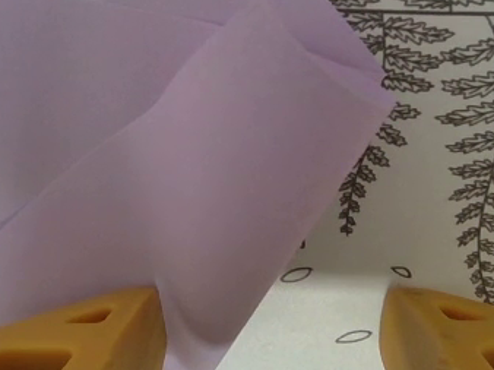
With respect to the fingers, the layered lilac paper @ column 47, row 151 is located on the left.
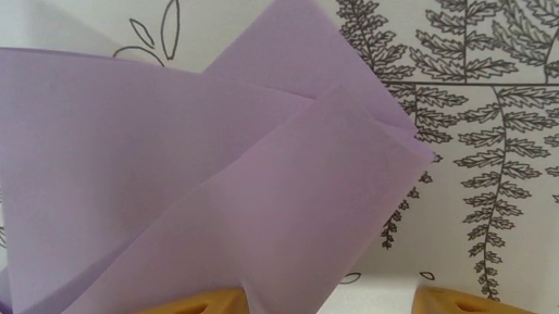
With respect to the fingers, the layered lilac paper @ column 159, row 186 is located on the left.
